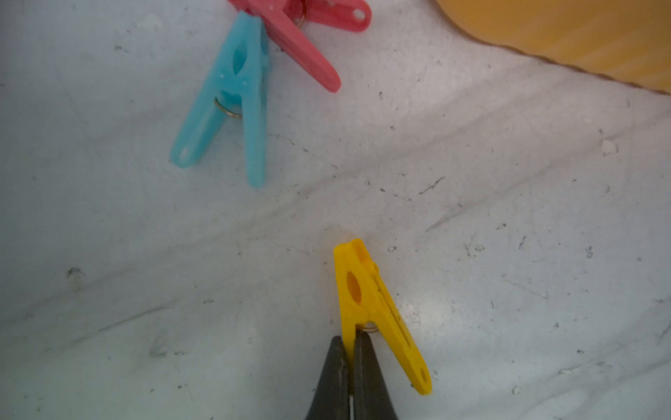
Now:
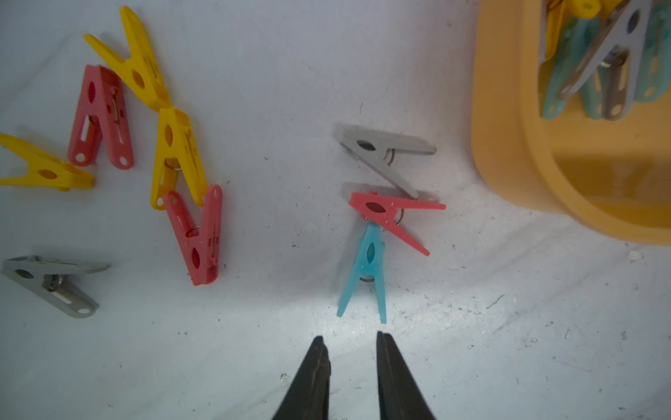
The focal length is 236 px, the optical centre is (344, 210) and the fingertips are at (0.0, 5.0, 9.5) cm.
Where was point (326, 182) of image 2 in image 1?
out of view
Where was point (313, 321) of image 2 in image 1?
[140, 183]
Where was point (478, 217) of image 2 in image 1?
[419, 58]
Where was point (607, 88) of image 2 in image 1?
out of view
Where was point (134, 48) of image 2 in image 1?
out of view
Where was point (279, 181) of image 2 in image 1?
out of view
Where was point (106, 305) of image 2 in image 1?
out of view
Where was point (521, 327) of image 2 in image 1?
[465, 227]
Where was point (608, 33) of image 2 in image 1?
out of view
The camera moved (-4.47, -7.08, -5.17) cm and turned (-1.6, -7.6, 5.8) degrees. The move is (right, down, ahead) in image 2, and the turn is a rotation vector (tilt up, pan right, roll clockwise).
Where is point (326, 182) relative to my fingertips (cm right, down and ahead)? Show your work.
In image 1: out of view, so can't triangulate
Depth by eye ≈ 14.4 cm
Right of the camera = (x − centre x) × depth / focal length = (326 − 344) × 14.4 / 236 = -1.1 cm
Down from the camera = (y − centre y) × depth / focal length = (182 − 210) × 14.4 / 236 = -1.7 cm
From the fingertips = (right, down, depth) − fingertips = (-1.1, -1.7, 14.4) − (0.0, 5.0, 9.5) = (-1.1, -6.7, 4.9) cm
If I closed now, would that point be between the fingertips? no
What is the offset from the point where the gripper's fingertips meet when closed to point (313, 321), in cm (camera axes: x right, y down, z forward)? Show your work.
In image 1: (140, 183)
Lens distortion: small
Corrected for the turn = (140, 183) rotated by (1.6, 7.6, -5.8) degrees = (187, 197)
Shift in x = 187 − 313 = -126 px
Pixels from centre = 187 − 344 = -157 px
Depth = (focal length × move right − pixels from centre × move ahead) / shift = (236 × (-4.47) − (-157) × (-5.17)) / (-126) = (-1054.92 − 811.69) / (-126) = -1866.61 / (-126) = 14.8 cm
Right of the camera ≈ -2.0 cm
Down from the camera ≈ 6.6 cm
From the fingertips = (right, down, depth) − fingertips = (-2.0, 6.6, 14.8) − (0.0, 5.0, 9.5) = (-2.0, 1.6, 5.3) cm
If I closed now, would that point be between the fingertips? no
